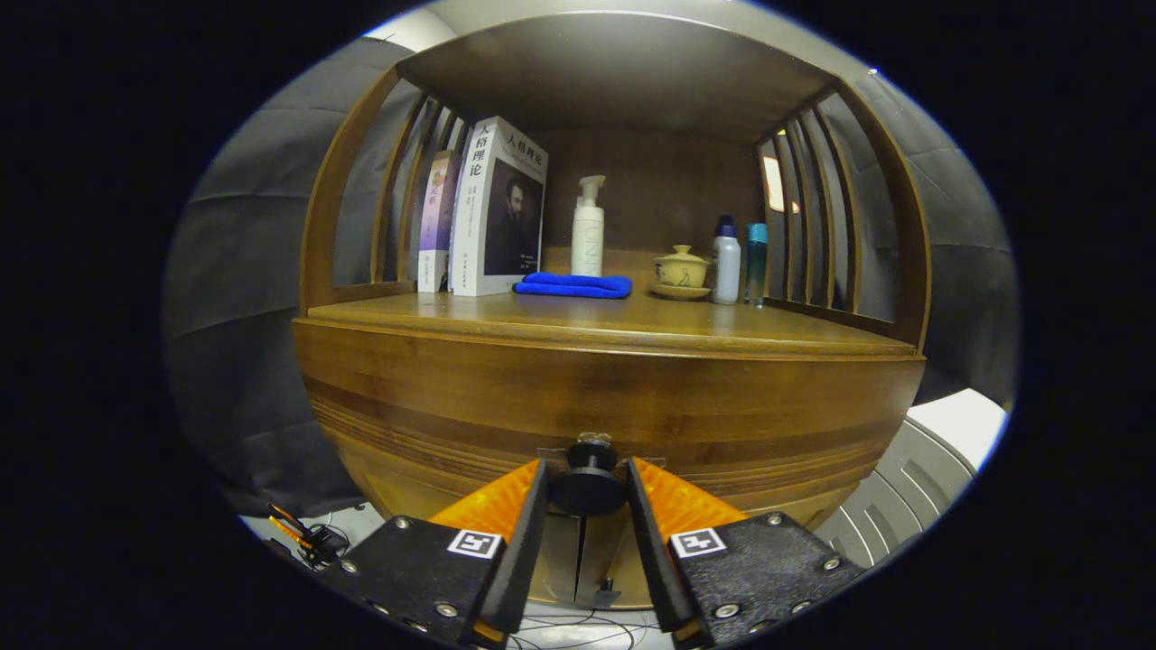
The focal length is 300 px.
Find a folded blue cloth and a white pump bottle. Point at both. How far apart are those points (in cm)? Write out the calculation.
Folded blue cloth: at (573, 285), depth ≈ 35.2 cm
White pump bottle: at (587, 230), depth ≈ 37.7 cm
Offset across the image ≈ 9.5 cm
Depth offset = 37.7 - 35.2 = 2.5 cm
Distance = √(offset across the image² + depth offset²) = √(9.5² + 2.5²) = 9.8 cm
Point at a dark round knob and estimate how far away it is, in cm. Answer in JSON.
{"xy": [587, 487], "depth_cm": 11.3}
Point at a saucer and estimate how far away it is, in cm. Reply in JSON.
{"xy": [682, 292], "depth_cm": 36.4}
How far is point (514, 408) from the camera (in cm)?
14.7
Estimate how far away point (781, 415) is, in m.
0.137
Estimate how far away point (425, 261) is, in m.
0.336
